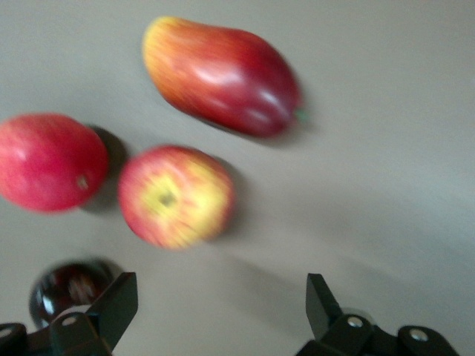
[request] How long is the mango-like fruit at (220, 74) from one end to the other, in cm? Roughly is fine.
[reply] 11 centimetres
